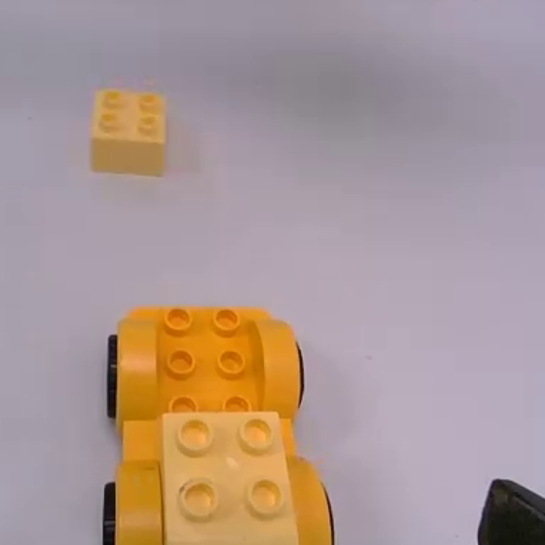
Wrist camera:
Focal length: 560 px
To reach the pale yellow block at pixel (230, 534), the loose block at pixel (127, 134) would have to move horizontally in the image, toward the right.
the loose block at pixel (127, 134) is the destination; in depth from the camera, the pale yellow block at pixel (230, 534) goes farther
